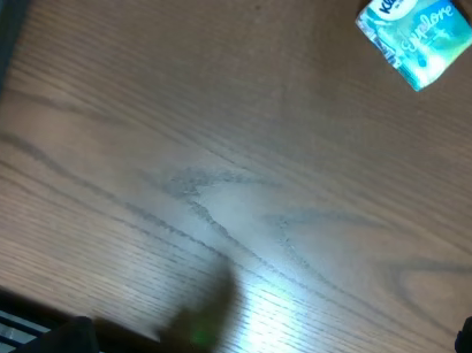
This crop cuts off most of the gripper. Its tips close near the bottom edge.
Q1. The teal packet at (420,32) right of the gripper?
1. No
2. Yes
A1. 2.

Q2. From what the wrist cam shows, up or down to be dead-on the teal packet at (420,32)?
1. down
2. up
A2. 2.

